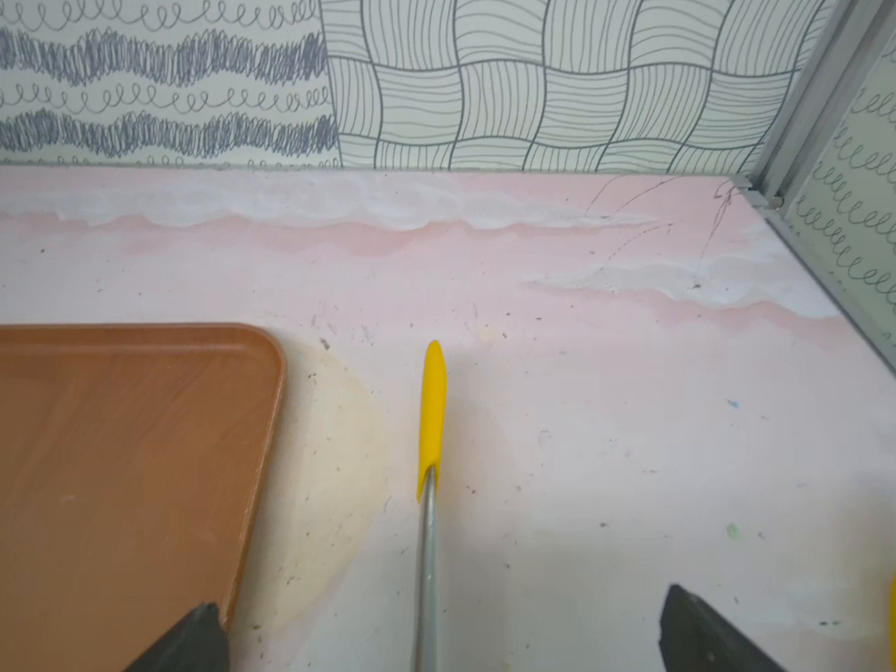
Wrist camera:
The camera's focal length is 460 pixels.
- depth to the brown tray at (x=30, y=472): 7.6 in
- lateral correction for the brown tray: left: 6.9 in
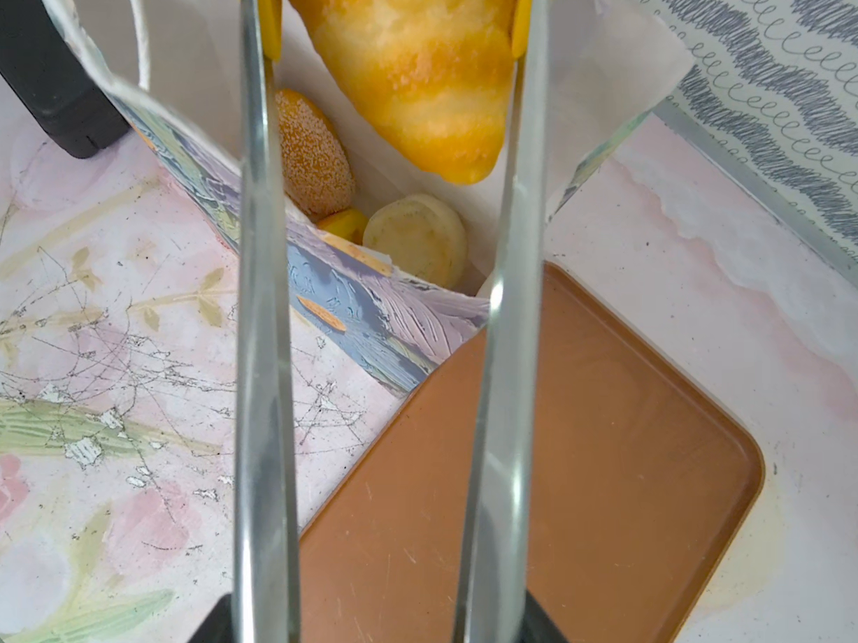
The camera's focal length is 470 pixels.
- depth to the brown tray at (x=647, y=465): 15.7 in
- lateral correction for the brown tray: right: 9.2 in
